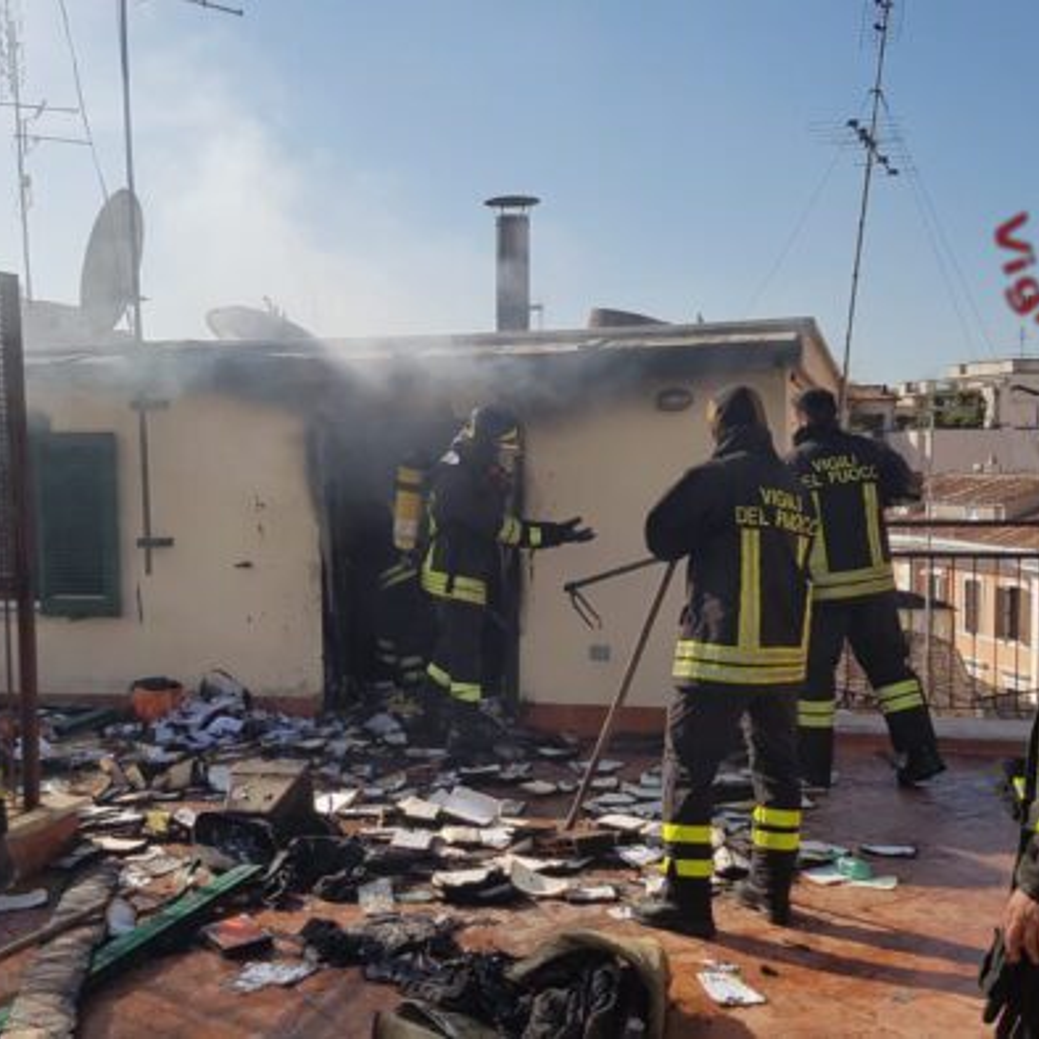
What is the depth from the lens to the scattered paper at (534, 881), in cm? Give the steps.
Edge pixels: (507, 864), (569, 889)
True size parallel to the image plane ≈ 31.0 cm
Size in the image = √((569 − 507)² + (889 − 864)²) = 67 px
Focal length ≈ 1130 px
Depth = focal length × true size / size in the image = 1130 × 31.0 / 67 = 522.8 cm
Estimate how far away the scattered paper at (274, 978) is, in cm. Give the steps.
Edge pixels: (233, 979), (316, 968)
True size parallel to the image plane ≈ 31.8 cm
Size in the image = √((316 − 233)² + (979 − 968)²) = 84 px
Depth = focal length × true size / size in the image = 1130 × 31.8 / 84 = 427.8 cm
